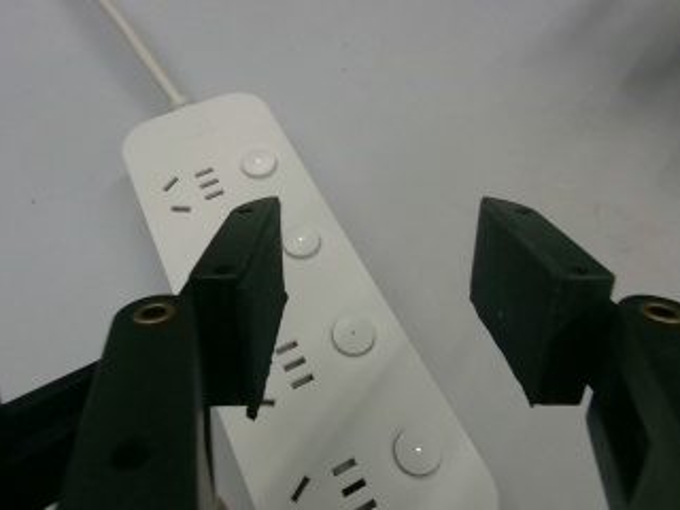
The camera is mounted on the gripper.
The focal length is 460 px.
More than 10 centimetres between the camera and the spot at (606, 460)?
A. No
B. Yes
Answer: A
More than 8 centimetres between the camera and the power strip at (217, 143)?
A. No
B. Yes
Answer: B
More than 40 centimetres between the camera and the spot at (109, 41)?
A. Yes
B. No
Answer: B
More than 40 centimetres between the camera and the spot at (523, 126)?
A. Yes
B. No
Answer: B
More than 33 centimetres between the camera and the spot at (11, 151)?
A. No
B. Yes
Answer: A
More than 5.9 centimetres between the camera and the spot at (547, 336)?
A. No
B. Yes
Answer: B
